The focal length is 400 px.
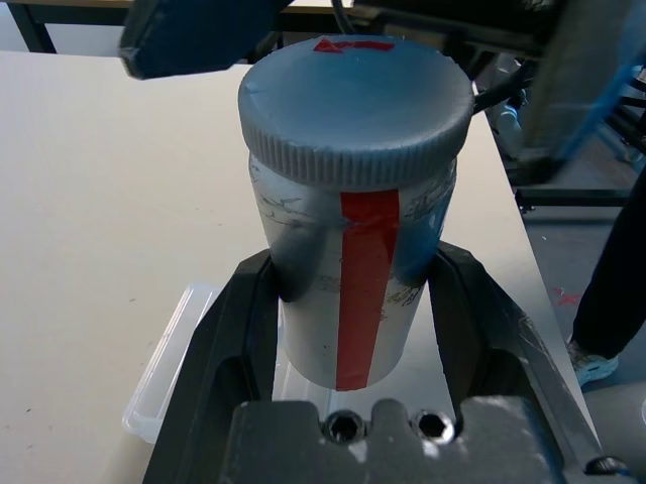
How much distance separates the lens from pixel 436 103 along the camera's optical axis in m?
0.076

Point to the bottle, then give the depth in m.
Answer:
[347,272], 0.091 m

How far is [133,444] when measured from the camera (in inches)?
8.37

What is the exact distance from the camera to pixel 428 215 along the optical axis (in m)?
0.084

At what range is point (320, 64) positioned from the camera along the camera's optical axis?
0.086 metres

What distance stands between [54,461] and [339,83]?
0.241 m

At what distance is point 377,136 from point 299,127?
14mm

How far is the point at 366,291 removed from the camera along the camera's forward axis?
96mm

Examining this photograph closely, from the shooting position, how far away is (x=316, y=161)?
6.9 cm

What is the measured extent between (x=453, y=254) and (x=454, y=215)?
282 mm

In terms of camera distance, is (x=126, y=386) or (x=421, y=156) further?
(x=126, y=386)

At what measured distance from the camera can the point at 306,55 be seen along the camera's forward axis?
89 mm

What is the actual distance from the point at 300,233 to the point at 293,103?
2.6 centimetres

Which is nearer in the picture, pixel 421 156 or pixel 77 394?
pixel 421 156

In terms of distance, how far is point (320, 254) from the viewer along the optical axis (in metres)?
0.088

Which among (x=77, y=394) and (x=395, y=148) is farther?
(x=77, y=394)

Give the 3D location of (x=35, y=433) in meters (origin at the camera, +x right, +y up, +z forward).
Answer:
(-0.159, -0.104, 0.215)

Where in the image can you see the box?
(167,372)

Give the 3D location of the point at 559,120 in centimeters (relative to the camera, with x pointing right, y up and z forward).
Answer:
(4.6, 2.4, 7.8)
